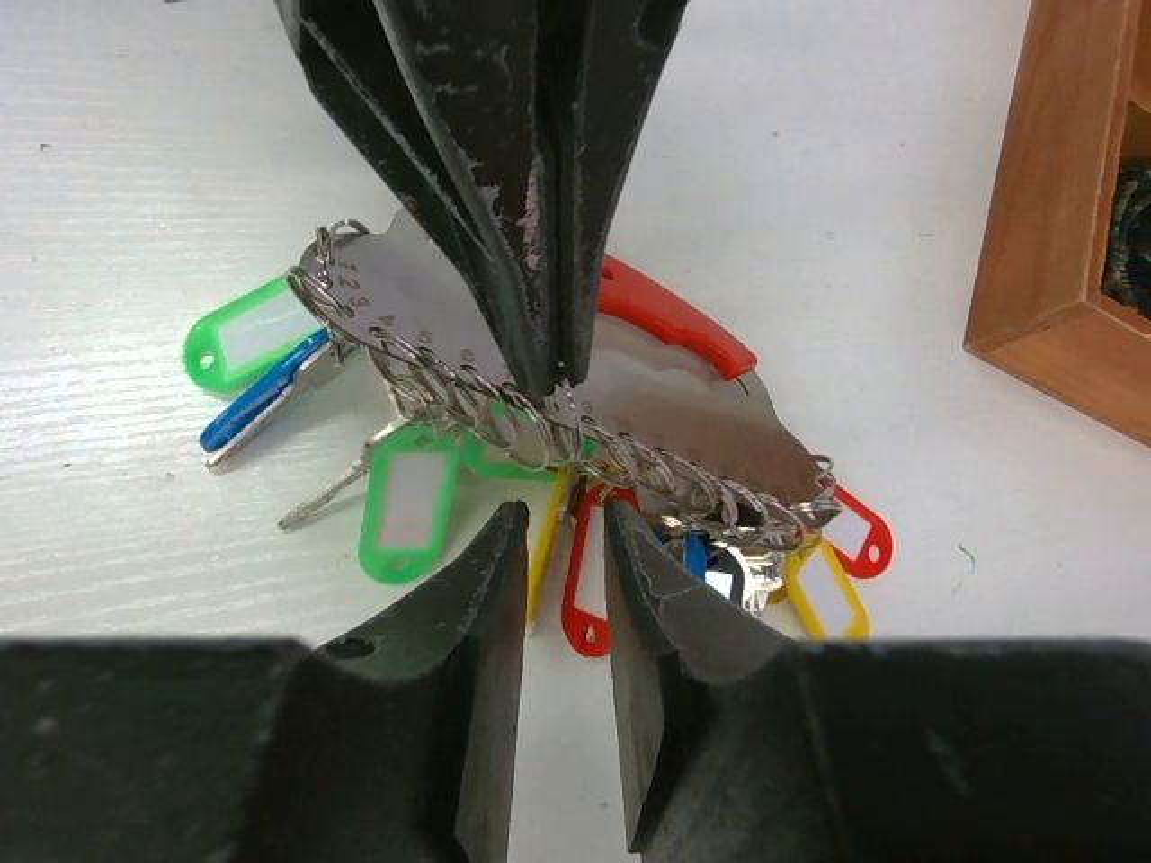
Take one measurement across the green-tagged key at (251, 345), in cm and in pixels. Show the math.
True span ≈ 2.1 cm
Opposite edges: (223, 307), (267, 368)
Span in pixels = √((267 − 223)² + (368 − 307)²) = 75 px
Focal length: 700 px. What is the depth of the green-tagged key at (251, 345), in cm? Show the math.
Depth = focal length × true span ÷ span in pixels = 700 × 2.1 ÷ 75 = 19.6 cm
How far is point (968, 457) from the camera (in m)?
0.25
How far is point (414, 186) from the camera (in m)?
0.12
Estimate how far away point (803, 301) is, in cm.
24.7
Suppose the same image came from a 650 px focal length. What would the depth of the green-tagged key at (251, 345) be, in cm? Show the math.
Depth = focal length × true span ÷ span in pixels = 650 × 2.1 ÷ 75 = 18.2 cm
